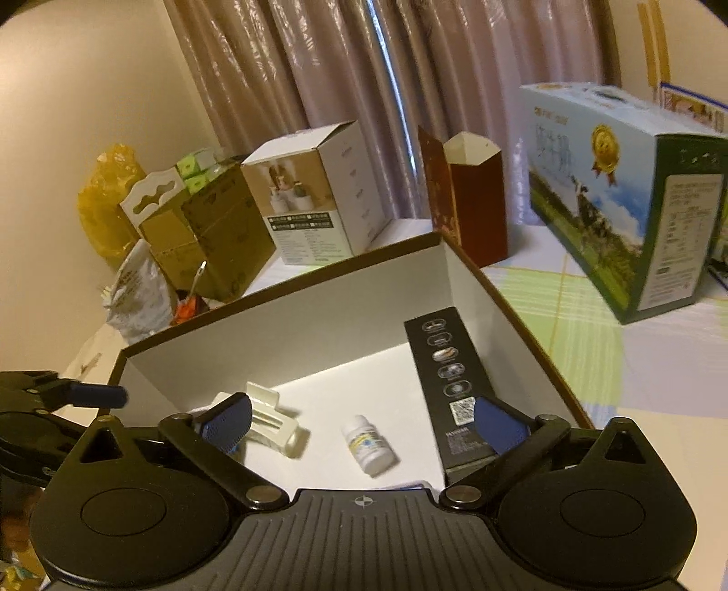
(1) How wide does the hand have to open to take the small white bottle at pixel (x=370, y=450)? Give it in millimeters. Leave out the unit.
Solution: 27
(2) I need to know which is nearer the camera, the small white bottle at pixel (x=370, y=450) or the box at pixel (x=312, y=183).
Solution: small white bottle
